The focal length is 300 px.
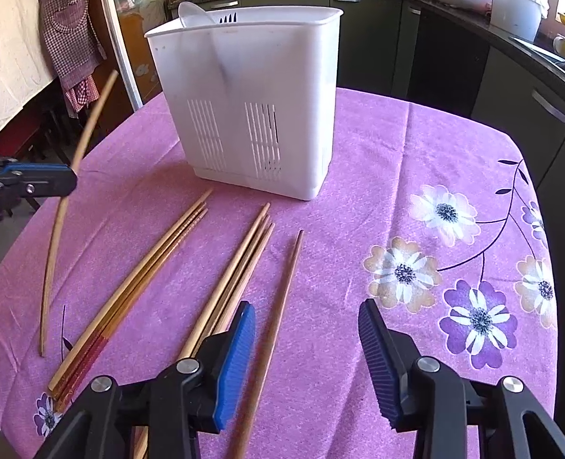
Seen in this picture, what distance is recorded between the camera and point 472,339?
0.169 m

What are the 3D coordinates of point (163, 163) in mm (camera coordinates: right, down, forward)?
(-138, -76, 318)

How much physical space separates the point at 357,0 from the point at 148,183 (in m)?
1.557

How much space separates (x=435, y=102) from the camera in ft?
3.483

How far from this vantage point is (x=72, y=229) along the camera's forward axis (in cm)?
26.9

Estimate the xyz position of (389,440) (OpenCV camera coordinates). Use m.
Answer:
(0.063, 0.128, 0.137)

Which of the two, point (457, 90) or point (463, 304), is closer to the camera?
point (463, 304)

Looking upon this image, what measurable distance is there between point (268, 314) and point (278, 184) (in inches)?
4.48

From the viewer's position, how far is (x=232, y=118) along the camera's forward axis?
214 mm

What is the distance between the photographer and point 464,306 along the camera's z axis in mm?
186

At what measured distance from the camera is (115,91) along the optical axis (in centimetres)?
107.9

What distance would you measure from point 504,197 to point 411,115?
0.554 feet

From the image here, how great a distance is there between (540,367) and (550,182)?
568mm

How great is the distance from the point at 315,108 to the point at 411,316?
0.518 feet

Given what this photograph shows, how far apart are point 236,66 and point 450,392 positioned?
20.5 cm

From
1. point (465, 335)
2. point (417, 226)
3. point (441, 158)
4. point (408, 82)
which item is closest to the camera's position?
point (465, 335)

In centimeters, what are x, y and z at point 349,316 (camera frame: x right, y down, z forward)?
(4.5, 5.9, 19.3)

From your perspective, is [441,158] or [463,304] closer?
[463,304]

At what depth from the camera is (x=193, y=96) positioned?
0.685 feet

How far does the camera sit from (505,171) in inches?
10.90

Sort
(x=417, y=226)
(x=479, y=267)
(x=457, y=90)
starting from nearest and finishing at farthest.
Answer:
(x=479, y=267), (x=417, y=226), (x=457, y=90)

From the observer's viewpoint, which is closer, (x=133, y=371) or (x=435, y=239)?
(x=133, y=371)

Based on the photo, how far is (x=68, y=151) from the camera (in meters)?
1.761
